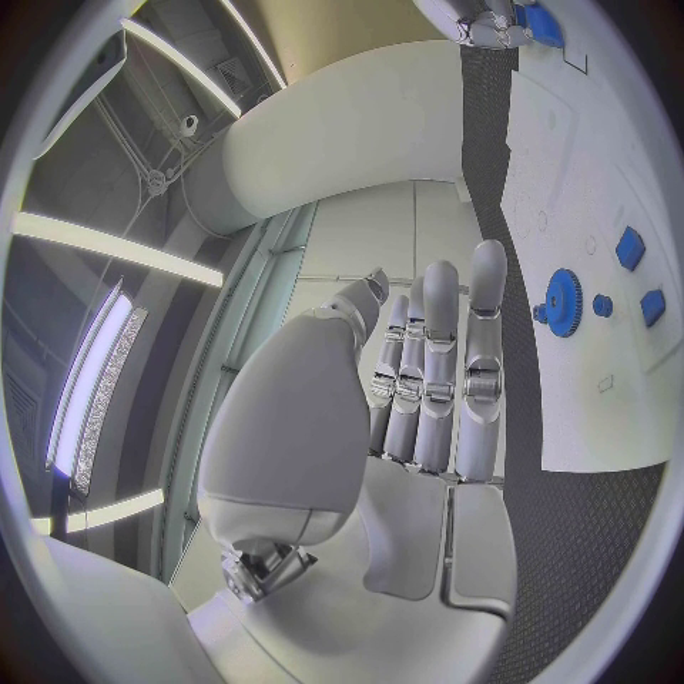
pixel (421, 237) depth: 3.9 ft
depth reading for pixel (254, 200): 4.3 ft
pixel (238, 215) depth: 4.8 ft
depth at pixel (211, 389): 5.3 ft
pixel (480, 213) distance from viewpoint: 1.3 ft
pixel (379, 261) distance from viewpoint: 4.1 ft
distance pixel (254, 200) to pixel (405, 245): 4.0 ft
